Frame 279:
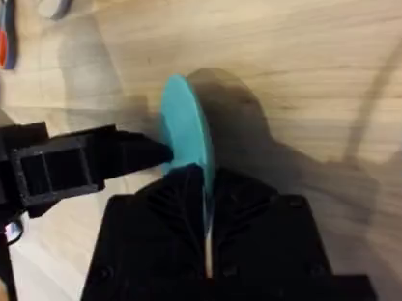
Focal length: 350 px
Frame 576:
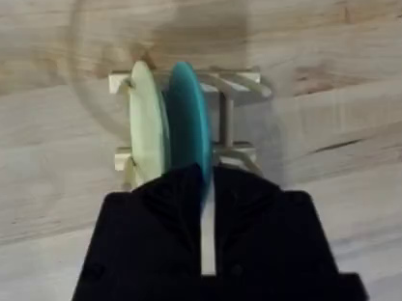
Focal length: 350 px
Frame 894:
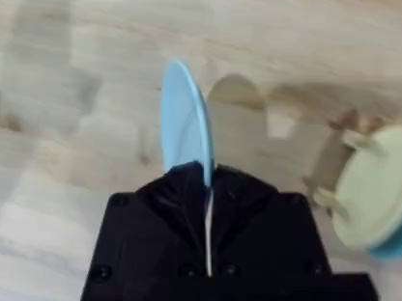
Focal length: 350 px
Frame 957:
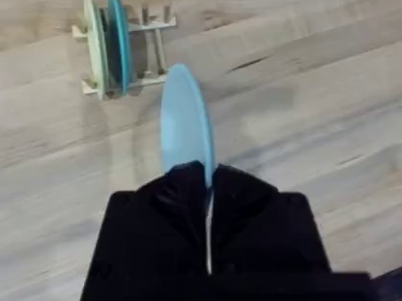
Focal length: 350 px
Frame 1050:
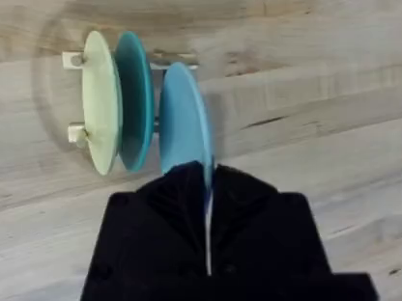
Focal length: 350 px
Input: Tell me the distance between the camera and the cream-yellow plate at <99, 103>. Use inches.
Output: approx. 11.0 in
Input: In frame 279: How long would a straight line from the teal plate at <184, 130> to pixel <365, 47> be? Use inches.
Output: approx. 4.4 in
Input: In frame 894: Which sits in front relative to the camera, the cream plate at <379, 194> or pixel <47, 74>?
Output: the cream plate at <379, 194>
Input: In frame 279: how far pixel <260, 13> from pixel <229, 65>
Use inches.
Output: approx. 1.5 in
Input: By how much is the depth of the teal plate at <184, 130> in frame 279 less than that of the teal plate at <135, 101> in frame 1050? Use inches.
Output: 1.5 in
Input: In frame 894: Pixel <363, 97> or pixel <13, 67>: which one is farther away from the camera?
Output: pixel <13, 67>
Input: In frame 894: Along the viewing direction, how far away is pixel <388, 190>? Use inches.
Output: approx. 11.1 in
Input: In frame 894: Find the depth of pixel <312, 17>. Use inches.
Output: approx. 14.5 in
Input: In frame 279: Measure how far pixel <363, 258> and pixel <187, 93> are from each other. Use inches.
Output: approx. 5.2 in
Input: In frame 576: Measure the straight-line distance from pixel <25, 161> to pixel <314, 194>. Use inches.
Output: approx. 10.9 in
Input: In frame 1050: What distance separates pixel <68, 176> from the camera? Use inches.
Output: approx. 14.0 in
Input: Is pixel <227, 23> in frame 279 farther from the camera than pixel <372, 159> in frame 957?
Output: no
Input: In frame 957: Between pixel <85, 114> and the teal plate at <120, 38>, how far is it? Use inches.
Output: approx. 5.7 in
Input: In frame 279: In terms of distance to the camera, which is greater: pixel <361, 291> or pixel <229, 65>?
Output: pixel <229, 65>
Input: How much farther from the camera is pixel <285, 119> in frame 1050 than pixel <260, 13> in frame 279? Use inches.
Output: 8.4 in
